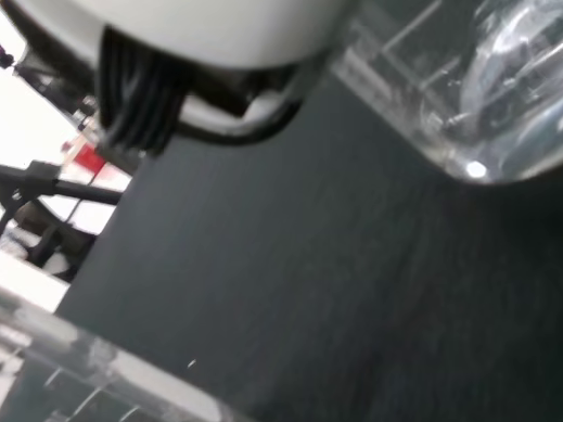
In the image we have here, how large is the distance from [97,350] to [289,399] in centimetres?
5.4

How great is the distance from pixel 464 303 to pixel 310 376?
45mm

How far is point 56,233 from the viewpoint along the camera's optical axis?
2708 mm

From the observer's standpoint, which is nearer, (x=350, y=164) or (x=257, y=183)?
(x=350, y=164)

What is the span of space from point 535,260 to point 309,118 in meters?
0.169

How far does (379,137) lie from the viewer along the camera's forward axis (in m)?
0.194

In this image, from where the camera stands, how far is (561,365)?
90mm

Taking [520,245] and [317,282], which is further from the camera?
[317,282]

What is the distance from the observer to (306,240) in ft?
0.639

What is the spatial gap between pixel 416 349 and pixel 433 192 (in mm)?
42

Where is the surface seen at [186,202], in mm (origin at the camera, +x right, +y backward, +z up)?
(-54, -379, 5)

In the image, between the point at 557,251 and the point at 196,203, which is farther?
the point at 196,203

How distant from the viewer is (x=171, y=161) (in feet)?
1.704

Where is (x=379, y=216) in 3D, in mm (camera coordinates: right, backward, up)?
(24, -163, -1)

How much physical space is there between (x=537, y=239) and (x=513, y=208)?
0.038ft

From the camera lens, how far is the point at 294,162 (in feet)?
0.822

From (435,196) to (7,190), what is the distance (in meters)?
0.625

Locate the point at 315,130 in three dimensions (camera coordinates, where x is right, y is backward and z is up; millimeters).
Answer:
(13, -251, 31)

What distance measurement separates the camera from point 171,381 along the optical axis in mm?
115

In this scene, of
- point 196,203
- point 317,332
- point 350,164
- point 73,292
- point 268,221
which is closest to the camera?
point 317,332

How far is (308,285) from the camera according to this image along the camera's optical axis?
0.174 m

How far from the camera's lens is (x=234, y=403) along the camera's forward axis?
171 mm

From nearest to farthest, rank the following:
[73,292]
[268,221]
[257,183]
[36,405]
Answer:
[36,405] → [268,221] → [257,183] → [73,292]
